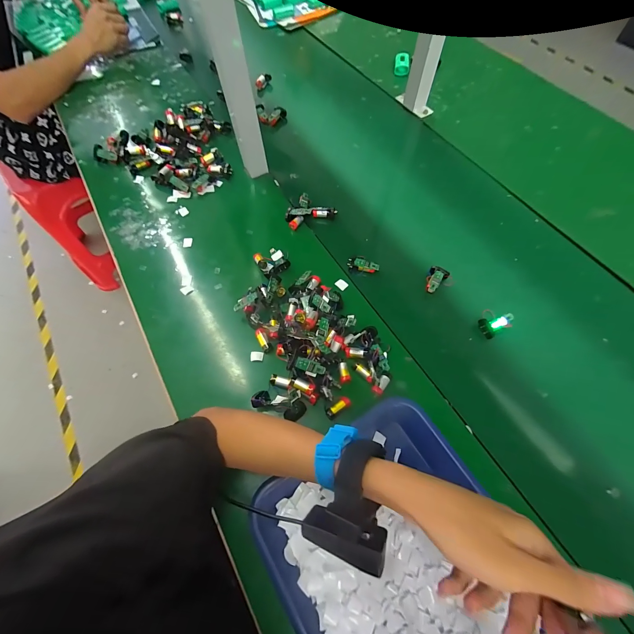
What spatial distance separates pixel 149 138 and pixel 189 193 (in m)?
0.22

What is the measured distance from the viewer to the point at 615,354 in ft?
1.92

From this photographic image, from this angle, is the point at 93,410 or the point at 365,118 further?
the point at 93,410

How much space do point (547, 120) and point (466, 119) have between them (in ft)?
0.60

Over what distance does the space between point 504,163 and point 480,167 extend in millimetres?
59

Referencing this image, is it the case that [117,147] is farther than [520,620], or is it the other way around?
[117,147]

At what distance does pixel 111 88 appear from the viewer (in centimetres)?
79.4

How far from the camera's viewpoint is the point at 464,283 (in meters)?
0.67

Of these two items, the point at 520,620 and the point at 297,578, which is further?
the point at 297,578

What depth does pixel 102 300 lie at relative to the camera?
136.5 centimetres

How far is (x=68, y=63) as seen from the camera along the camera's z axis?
2.562ft

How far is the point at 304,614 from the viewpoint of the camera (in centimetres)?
30.8

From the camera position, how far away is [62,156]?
0.95 m

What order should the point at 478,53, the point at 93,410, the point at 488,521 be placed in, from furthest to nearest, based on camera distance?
the point at 93,410 → the point at 478,53 → the point at 488,521

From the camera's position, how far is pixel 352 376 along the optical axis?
446 mm

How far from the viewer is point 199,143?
0.68 metres

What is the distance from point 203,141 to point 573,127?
2.773 feet

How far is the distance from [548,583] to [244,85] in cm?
67.1

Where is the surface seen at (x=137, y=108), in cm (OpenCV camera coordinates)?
(-45.5, -52.8, 75.7)

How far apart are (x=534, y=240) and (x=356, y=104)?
554mm

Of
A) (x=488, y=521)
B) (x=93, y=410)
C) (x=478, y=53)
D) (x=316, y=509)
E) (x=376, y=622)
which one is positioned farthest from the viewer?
(x=93, y=410)

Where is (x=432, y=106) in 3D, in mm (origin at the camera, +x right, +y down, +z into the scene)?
(287, -523, 742)

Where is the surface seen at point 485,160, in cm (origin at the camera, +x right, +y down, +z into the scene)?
(37.5, -34.7, 66.5)
